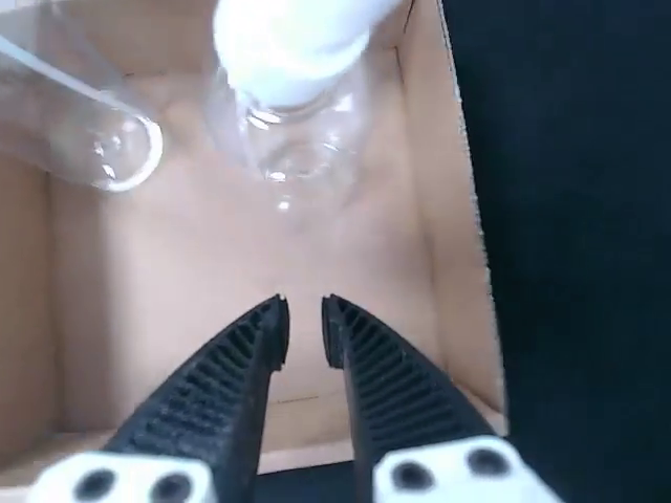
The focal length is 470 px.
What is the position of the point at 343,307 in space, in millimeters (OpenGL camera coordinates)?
(4, -16, -124)

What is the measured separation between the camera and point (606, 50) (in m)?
0.202

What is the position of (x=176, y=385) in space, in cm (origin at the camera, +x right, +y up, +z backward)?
(-3.1, -2.8, -9.6)

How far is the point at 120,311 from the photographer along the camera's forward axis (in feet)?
0.609

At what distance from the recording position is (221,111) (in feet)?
0.630

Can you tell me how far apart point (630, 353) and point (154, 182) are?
8.05 inches

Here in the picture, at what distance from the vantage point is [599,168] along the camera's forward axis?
0.199 meters

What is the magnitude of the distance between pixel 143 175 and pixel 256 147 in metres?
0.046

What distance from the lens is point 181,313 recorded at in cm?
18.7

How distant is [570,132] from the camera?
199 mm

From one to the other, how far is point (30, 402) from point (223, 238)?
0.298ft

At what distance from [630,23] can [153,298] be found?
0.230 m

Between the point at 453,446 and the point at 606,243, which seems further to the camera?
the point at 606,243

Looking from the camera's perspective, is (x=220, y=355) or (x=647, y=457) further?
(x=647, y=457)

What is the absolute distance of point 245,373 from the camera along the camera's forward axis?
0.099 m

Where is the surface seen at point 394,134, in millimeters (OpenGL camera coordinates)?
(27, 45, -194)

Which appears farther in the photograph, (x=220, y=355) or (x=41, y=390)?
(x=41, y=390)

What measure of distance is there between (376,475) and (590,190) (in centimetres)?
17.0

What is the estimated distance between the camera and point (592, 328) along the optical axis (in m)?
0.195

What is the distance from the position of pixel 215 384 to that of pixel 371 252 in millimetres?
106

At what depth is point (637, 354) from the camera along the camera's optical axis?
19.6cm
